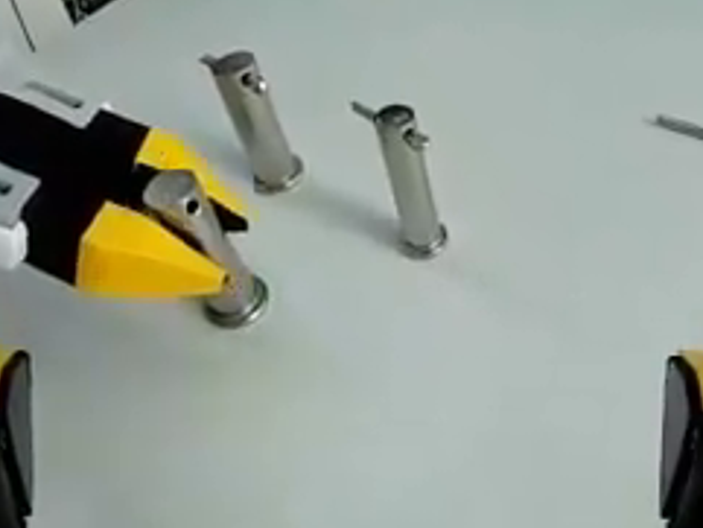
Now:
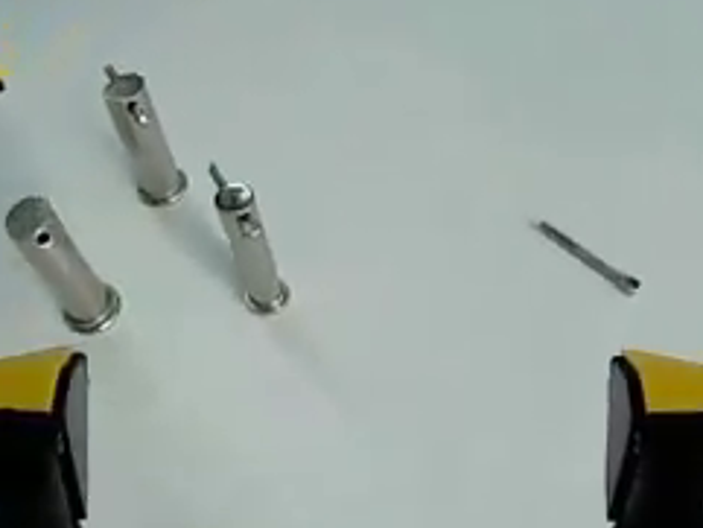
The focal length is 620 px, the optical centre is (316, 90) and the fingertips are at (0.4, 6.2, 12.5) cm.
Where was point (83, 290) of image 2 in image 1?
[233, 278]
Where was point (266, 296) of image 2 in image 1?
[425, 238]
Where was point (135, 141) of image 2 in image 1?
[250, 123]
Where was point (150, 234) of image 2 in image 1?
[281, 216]
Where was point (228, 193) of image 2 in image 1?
[390, 111]
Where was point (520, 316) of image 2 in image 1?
[670, 196]
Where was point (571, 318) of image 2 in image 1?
out of view
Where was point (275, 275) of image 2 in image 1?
[435, 217]
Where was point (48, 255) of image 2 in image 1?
[198, 229]
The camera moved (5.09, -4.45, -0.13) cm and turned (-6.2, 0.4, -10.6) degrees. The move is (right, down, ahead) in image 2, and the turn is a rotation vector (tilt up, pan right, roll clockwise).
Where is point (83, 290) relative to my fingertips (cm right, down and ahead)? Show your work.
In image 1: (233, 278)
Lens distortion: too large to triangulate
Depth by eye ≈ 22.2 cm
Right of the camera ≈ -9.2 cm
Down from the camera ≈ 7.8 cm
Offset = (right, down, depth) − fingertips = (-9.2, 7.8, 22.2) − (0.4, 6.2, 12.5) = (-9.6, 1.6, 9.7) cm
Between the fingers? no
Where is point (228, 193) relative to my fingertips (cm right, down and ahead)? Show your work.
In image 1: (390, 111)
Lens distortion: small
Without the rotation = (390, 111) rotated by (6.2, -0.4, 10.6) degrees = (387, 57)
Disparity in x = 387 − 228 = 159 px
Pixels from centre = 387 − 316 = 71 px
Depth = (focal length × move right − pixels from centre × move ahead) / disparity = (620 × 5.09 − 71 × (-0.13)) / 159 = (3155.8 − (-9.23)) / 159 = 3165.03 / 159 = 19.9 cm
Right of the camera = (x − centre x) × depth / focal length = (228 − 316) × 19.9 / 620 = -2.8 cm
Down from the camera = (y − centre y) × depth / focal length = (193 − 90) × 19.9 / 620 = 3.3 cm
Offset = (right, down, depth) − fingertips = (-2.8, 3.3, 19.9) − (0.4, 6.2, 12.5) = (-3.2, -2.9, 7.4) cm
Between the fingers? no
